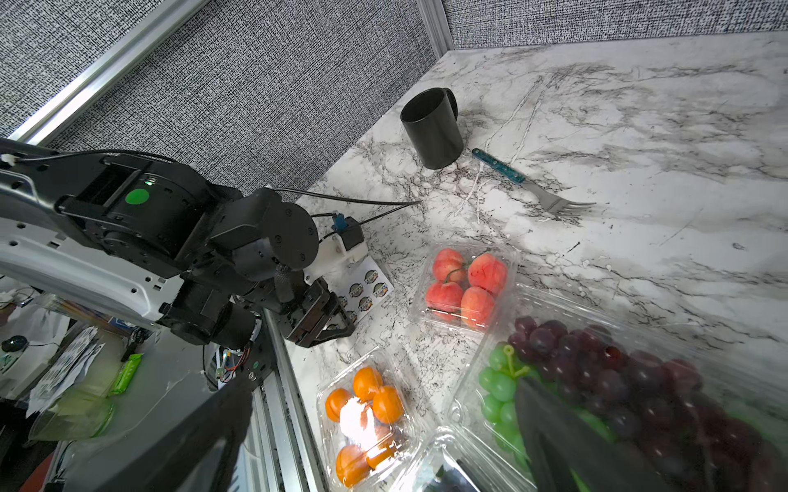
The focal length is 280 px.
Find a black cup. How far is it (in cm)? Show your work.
Location: (433, 149)
Edges: (420, 93), (454, 161)
Size in the image = √((454 - 420)² + (161 - 93)²) = 76 px
Physical size ≈ 12.6 cm
Distance from the camera = focal length · physical size / size in the image = 280 · 12.6 / 76 = 46.4 cm
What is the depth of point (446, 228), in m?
0.42
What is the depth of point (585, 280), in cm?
28.5
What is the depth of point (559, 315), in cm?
27.5
